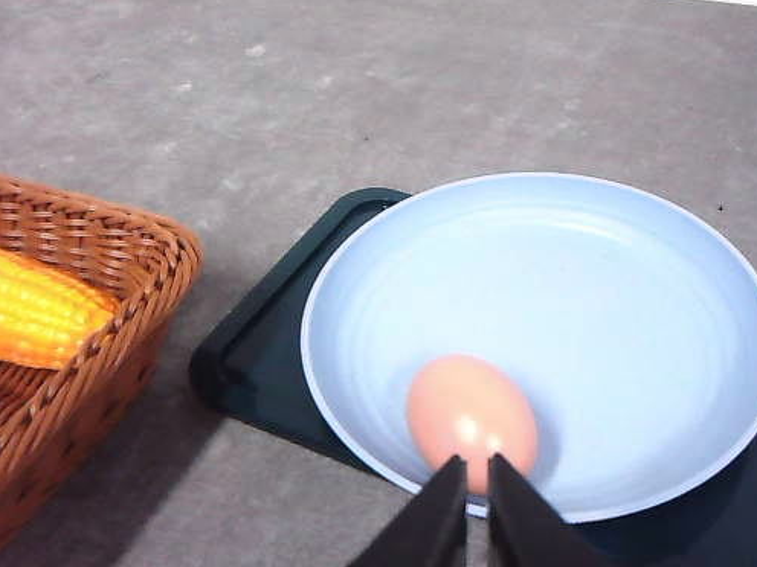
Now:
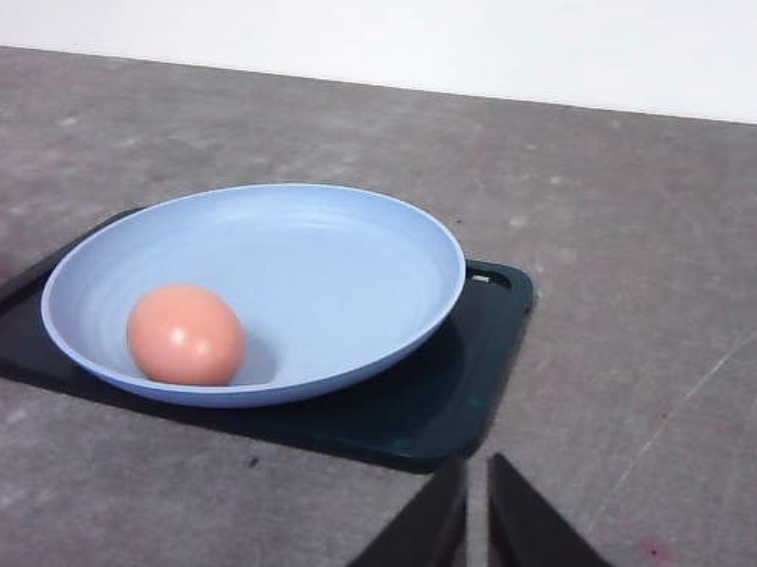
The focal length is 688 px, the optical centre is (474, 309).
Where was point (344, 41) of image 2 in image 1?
out of view
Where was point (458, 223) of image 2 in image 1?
[720, 211]
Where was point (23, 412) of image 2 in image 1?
[292, 483]
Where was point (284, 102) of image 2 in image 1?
[481, 17]
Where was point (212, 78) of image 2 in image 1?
out of view
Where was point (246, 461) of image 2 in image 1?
out of view
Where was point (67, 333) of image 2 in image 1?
[332, 396]
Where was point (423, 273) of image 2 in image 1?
[708, 310]
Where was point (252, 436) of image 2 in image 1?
hidden
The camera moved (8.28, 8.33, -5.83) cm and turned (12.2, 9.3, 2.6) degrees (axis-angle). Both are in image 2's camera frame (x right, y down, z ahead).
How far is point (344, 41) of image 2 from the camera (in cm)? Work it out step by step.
Same point in image 1: out of view, so can't triangulate
Depth: about 70.6 cm
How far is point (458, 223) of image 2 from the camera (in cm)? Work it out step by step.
Same point in image 1: (720, 211)
Lens distortion: small
With the camera's turn undone = (720, 211) rotated by (-12.2, -9.3, -2.6) degrees = (597, 351)
Disparity in x = 597 - 458 = 139 px
Pixels from centre = 597 - 474 = 123 px
Depth = (focal length * move right - pixels from centre * move ahead) / disparity = (688 * 8.28 - 123 * (-5.83)) / 139 = (5696.64 - (-717.09)) / 139 = 6413.73 / 139 = 46.1 cm
